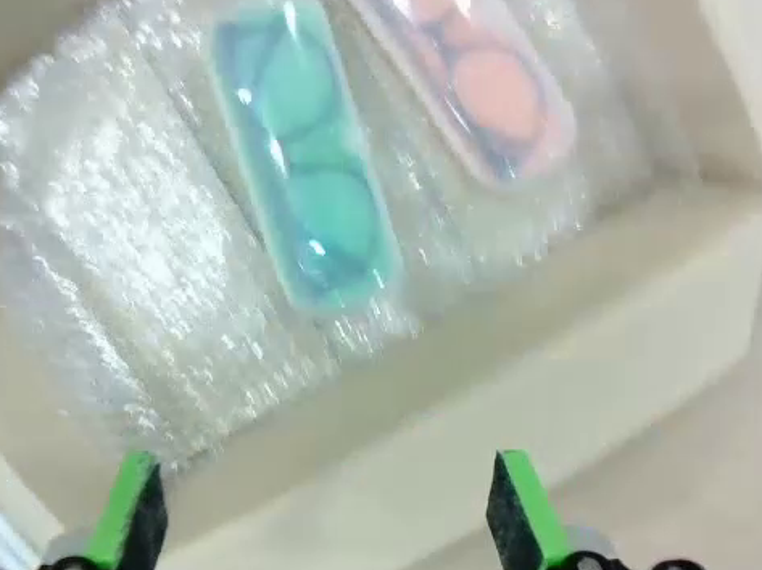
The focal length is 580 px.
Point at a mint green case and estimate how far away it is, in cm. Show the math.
Pixel: (282, 89)
Opposite edges: (243, 172), (362, 135)
Size in the image = √((362 − 243)² + (172 − 135)²) = 125 px
Actual size ≈ 6.0 cm
Depth = focal length × actual size ÷ size in the image = 580 × 6.0 ÷ 125 = 27.8 cm
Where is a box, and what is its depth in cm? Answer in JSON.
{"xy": [347, 488], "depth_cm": 24.1}
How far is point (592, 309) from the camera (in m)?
0.230
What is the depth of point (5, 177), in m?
0.271
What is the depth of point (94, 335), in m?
0.298
